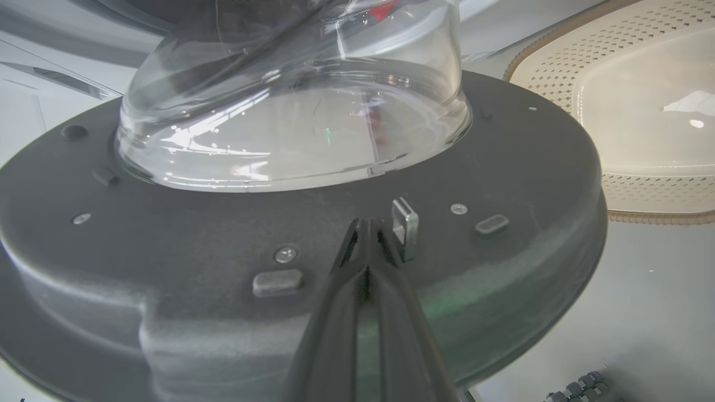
Depth estimate for the surface at column 491, row 37, please. Use meters. Use a full sentence.
Answer:
In this image, the depth of the surface at column 491, row 37 is roughly 0.404 metres.
How far off is the surface at column 577, row 92 from the surface at column 79, row 18 in meters? Use a full sentence.
Answer:
Going straight from the surface at column 79, row 18 to the surface at column 577, row 92 covers 0.641 metres.
hey which is further back, the surface at column 620, row 205 or the surface at column 79, row 18
Use a full sentence.
Answer:
Depth comparison of the surface at column 620, row 205 and the surface at column 79, row 18: the farther is the surface at column 620, row 205.
Would you say the surface at column 522, row 19 is behind the surface at column 619, row 155, depth-wise, from the camera's view? True or false?
Answer:
False
